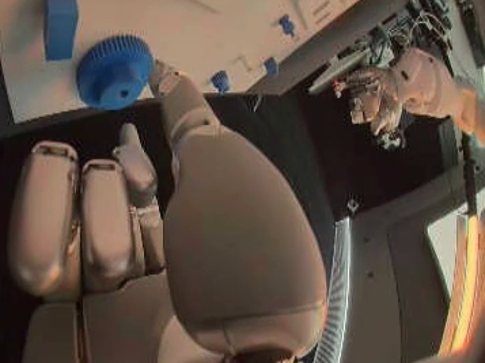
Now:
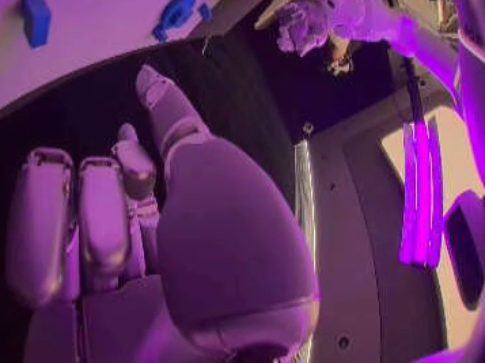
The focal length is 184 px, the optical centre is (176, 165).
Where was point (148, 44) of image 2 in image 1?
[205, 90]
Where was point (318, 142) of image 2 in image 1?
[362, 222]
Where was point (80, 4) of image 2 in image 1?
[127, 17]
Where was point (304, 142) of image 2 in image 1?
[347, 220]
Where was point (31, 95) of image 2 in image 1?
[57, 119]
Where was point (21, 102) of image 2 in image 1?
[43, 123]
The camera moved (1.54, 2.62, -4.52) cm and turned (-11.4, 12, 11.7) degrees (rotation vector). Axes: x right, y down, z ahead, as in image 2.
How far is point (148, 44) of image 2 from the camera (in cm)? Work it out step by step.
In image 1: (205, 90)
Lens distortion: too large to triangulate
Depth ≈ 28.5 cm
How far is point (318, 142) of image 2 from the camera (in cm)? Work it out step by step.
In image 1: (362, 222)
Lens distortion: too large to triangulate
Depth ≈ 212.6 cm
